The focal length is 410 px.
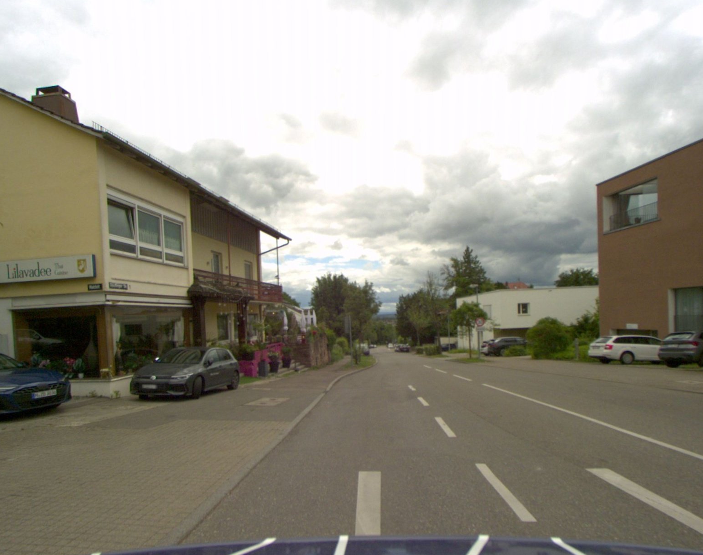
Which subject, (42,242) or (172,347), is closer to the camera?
(42,242)

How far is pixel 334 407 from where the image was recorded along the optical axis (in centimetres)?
1024

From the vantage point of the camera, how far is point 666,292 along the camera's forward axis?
23161mm

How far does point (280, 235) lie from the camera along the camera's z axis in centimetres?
2401

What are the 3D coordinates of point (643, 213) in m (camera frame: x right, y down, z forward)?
(17.17, -3.60, 25.37)

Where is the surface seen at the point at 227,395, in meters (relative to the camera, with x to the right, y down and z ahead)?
(-4.02, 3.83, 12.90)

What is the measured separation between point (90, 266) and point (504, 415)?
1089 centimetres

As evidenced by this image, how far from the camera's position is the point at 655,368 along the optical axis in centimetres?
1780

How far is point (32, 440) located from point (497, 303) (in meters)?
50.9

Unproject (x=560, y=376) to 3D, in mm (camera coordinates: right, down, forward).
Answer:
(8557, 4126, 16739)

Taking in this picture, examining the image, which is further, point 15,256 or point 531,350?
point 531,350

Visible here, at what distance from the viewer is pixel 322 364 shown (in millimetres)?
30047

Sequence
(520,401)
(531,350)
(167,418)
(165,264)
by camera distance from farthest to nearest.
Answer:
1. (531,350)
2. (165,264)
3. (520,401)
4. (167,418)

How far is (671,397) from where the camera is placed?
1057 cm

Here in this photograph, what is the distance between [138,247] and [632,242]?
87.5 feet

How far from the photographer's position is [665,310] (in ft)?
76.0

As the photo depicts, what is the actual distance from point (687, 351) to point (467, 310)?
589 inches

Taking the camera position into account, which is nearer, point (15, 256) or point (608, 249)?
point (15, 256)

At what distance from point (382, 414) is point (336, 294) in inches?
2524

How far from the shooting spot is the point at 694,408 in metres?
8.93

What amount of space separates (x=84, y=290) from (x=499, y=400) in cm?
1145

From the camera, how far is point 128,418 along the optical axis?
8785mm

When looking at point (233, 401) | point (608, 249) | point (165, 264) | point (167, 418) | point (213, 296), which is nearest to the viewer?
point (167, 418)
